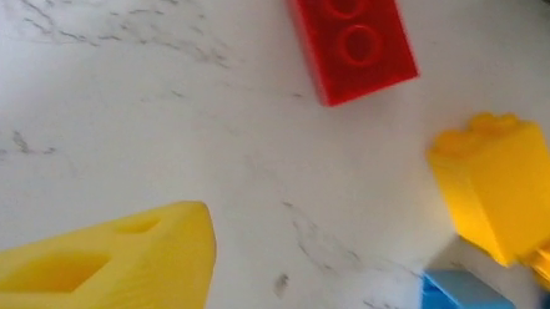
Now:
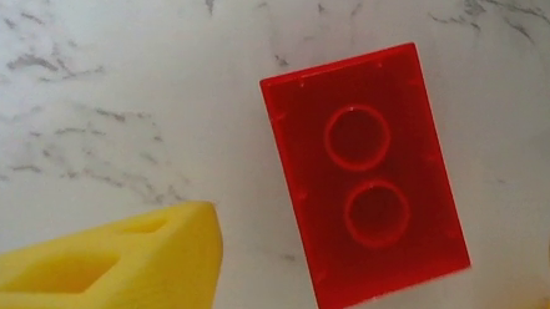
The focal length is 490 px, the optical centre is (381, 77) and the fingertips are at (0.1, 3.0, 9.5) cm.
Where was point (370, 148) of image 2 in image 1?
[354, 5]
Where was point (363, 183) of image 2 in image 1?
[351, 26]
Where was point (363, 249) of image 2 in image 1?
[353, 67]
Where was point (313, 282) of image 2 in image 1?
[324, 85]
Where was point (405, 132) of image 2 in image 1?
out of view
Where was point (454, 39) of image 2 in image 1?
out of view
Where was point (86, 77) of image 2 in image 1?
out of view
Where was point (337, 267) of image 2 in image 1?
[337, 77]
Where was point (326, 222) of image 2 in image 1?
[329, 49]
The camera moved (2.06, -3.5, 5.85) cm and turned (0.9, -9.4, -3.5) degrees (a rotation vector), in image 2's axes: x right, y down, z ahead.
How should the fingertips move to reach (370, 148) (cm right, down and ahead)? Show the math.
In image 1: (354, 5)
Lens distortion: small
With the camera's turn undone = (354, 5) rotated by (-0.9, 9.4, 3.5) degrees = (439, 13)
Disparity in y = 13 - 148 = -135 px
Pixels from centre = 13 - 77 = -64 px
Depth = (focal length · move down - pixels from centre · move ahead) / disparity = (490 · (-3.5) - (-64) · 5.85) / (-135) = (-1715 - (-374.4)) / (-135) = -1340.6 / (-135) = 9.9 cm
Right of the camera = (x - centre x) · depth / focal length = (370 - 381) · 9.9 / 490 = -0.2 cm
Down from the camera = (y - centre y) · depth / focal length = (148 - 77) · 9.9 / 490 = 1.4 cm
From the fingertips = (right, down, depth) - fingertips = (-0.2, 1.4, 9.9) - (0.1, 3.0, 9.5) = (-0.3, -1.6, 0.4) cm
Between the fingers? maybe
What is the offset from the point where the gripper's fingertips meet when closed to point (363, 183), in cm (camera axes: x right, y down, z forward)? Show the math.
In image 1: (351, 26)
Lens distortion: small
With the camera's turn undone = (351, 26) rotated by (-0.9, 9.4, 3.5) degrees = (434, 34)
Disparity in y = 34 - 183 = -149 px
Pixels from centre = 34 - 77 = -43 px
Depth = (focal length · move down - pixels from centre · move ahead) / disparity = (490 · (-3.5) - (-43) · 5.85) / (-149) = (-1715 - (-251.55)) / (-149) = -1463.45 / (-149) = 9.8 cm
Right of the camera = (x - centre x) · depth / focal length = (363 - 381) · 9.8 / 490 = -0.4 cm
Down from the camera = (y - centre y) · depth / focal length = (183 - 77) · 9.8 / 490 = 2.1 cm
From the fingertips = (right, down, depth) - fingertips = (-0.4, 2.1, 9.8) - (0.1, 3.0, 9.5) = (-0.5, -0.9, 0.3) cm
Between the fingers? maybe
